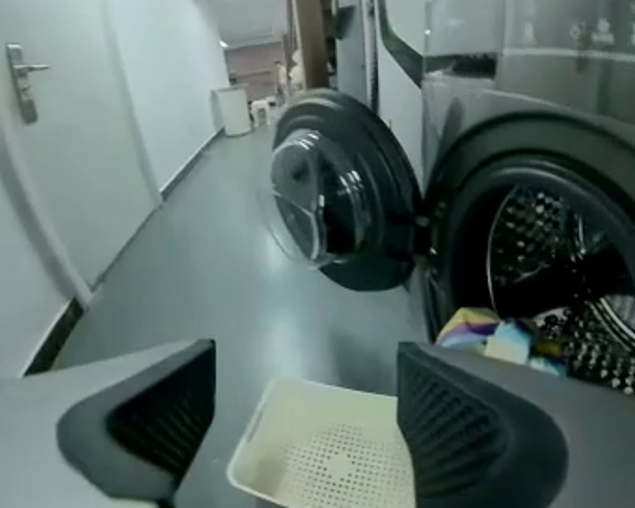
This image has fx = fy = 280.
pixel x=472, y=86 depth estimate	27.4 cm
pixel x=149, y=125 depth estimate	178.8 cm
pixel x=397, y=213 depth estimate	47.6 cm
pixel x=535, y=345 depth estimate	35.5 cm
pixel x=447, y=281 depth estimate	47.2 cm
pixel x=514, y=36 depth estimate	18.6 cm
